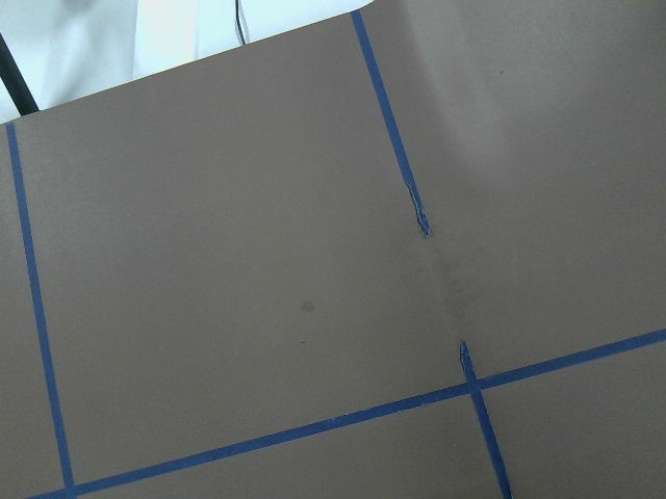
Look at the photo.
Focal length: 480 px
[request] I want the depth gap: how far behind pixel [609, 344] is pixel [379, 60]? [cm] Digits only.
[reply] 6.7
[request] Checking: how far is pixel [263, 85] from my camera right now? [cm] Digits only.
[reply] 51.4
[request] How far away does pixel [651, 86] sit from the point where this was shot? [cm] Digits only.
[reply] 46.8
